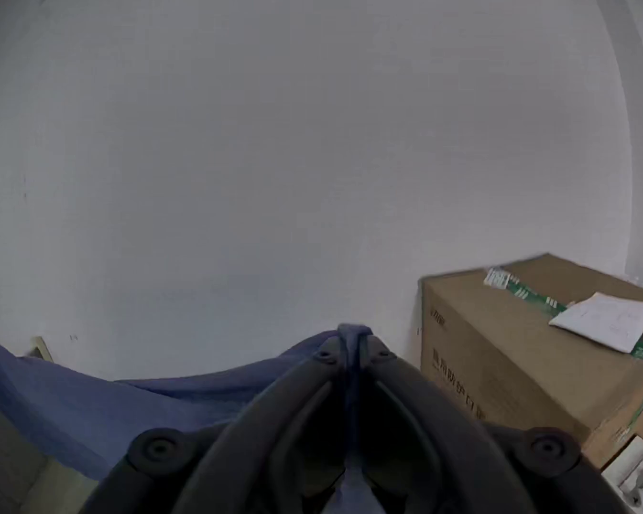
> Determine whether pixel [422, 41] or pixel [499, 135] is closer to the camera.
pixel [422, 41]
> Let me know whether pixel [234, 218] is farther from the camera than 30cm. Return a boolean.
True
> What's the camera depth reading for pixel [370, 63]? (Unit: centimeters) Digits only.
57.5
> Give the depth of pixel [201, 112] relative to the camera. (Unit: centimeters) Digits only.
58.7
> How far are pixel [419, 143] and pixel [201, 112] from each other? (Unit: centimeters) Digits only.
58.0
> So how far away from us is pixel [419, 143] in this picture? (Unit: centimeters) Digits only.
64.5
> How far does pixel [354, 140] lie from the point of view of this shot? (Unit: centimeters) Digits only.
63.5
